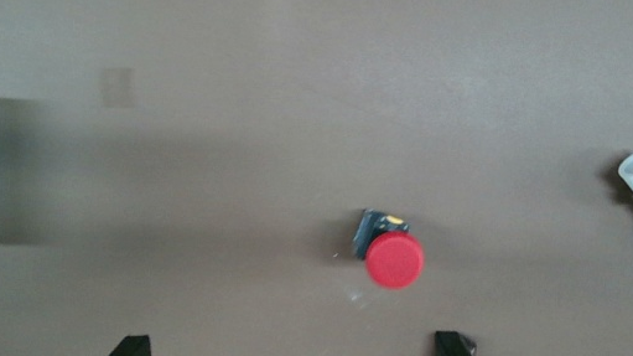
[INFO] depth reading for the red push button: 31 centimeters
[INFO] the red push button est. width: 4 centimeters
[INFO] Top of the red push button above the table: 7 centimeters
